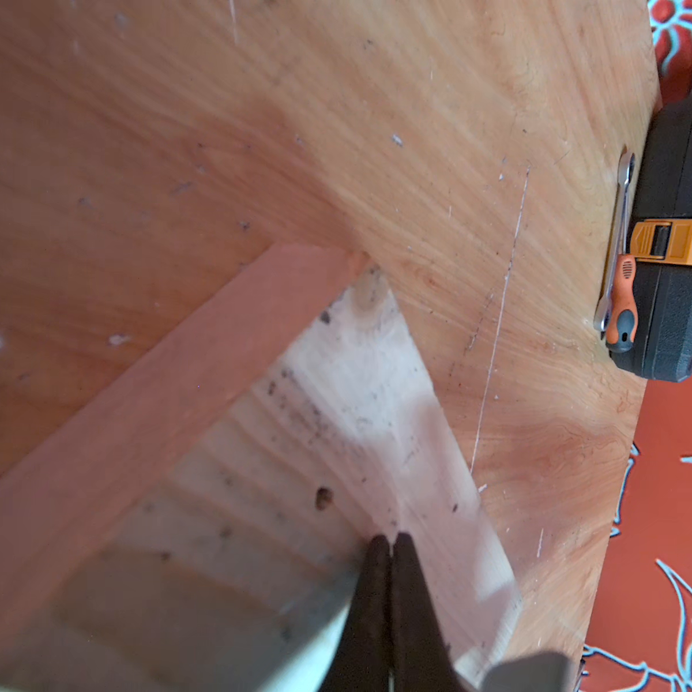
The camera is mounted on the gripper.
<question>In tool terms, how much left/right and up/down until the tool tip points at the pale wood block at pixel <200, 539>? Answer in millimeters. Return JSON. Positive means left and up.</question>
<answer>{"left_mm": 29, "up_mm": 35}</answer>
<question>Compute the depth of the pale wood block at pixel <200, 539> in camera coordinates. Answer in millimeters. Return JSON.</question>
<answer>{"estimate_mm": 59}</answer>
